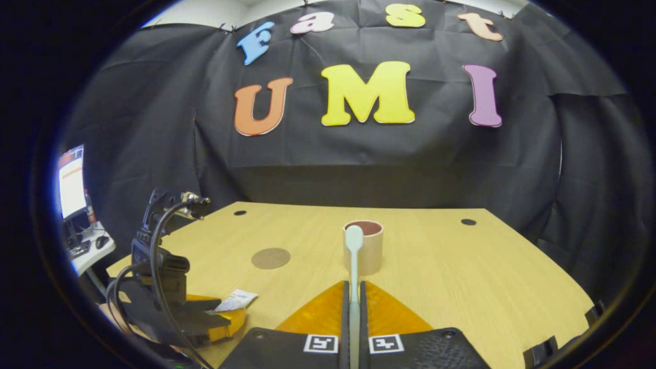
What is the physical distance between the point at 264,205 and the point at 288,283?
596mm

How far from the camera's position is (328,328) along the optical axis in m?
0.078

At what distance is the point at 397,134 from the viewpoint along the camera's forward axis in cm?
70.7

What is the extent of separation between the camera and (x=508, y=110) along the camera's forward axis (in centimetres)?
54.8

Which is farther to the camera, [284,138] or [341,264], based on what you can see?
[284,138]

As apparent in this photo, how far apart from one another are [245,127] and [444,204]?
3.083ft

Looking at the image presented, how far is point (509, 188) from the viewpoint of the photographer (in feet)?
1.985

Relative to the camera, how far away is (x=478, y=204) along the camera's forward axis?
0.660 meters

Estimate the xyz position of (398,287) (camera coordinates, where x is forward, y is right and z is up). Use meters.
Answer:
(0.296, 0.118, -0.197)

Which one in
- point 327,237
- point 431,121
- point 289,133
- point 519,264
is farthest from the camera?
point 289,133

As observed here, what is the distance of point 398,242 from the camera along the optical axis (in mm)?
469

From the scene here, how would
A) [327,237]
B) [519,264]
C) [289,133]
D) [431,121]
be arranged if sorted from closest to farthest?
[519,264] < [327,237] < [431,121] < [289,133]

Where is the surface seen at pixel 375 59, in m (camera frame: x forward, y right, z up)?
(0.688, 0.172, 0.593)

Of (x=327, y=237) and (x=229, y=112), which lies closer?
(x=327, y=237)

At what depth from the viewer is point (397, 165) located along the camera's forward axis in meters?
0.722

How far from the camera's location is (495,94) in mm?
552

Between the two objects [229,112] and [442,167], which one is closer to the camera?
[442,167]

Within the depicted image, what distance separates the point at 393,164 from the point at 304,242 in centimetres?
44.7

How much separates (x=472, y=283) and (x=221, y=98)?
1.236 m

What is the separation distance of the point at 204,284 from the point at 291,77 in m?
0.910

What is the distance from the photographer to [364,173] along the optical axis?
76.0 cm

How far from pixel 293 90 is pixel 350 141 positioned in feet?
1.204

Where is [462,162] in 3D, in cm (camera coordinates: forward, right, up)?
(65.7, 49.9, 11.3)
